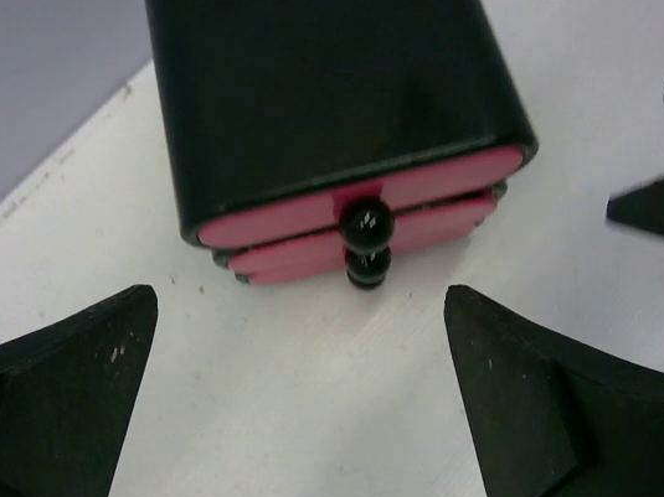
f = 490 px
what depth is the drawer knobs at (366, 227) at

0.250 m

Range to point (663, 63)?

0.438 m

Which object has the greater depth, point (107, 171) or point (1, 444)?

Point (107, 171)

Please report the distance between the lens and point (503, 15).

0.461 m

